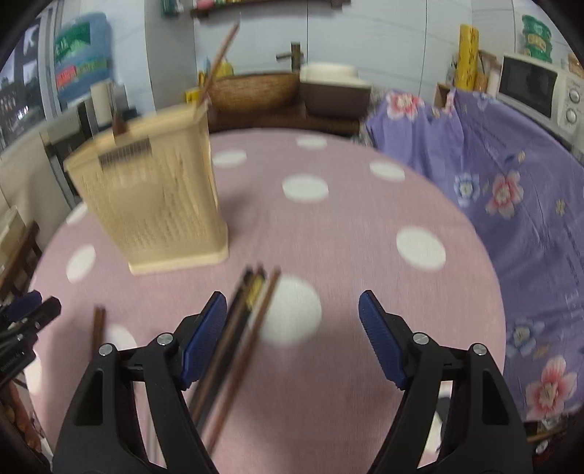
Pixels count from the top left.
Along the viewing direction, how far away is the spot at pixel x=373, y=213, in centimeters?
29.8
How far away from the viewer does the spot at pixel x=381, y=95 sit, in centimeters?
65.4
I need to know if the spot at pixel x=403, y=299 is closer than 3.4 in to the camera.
No
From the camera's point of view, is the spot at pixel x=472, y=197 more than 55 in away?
No
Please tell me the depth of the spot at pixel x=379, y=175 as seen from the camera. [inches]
14.8
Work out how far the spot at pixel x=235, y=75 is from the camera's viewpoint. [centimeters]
85.3
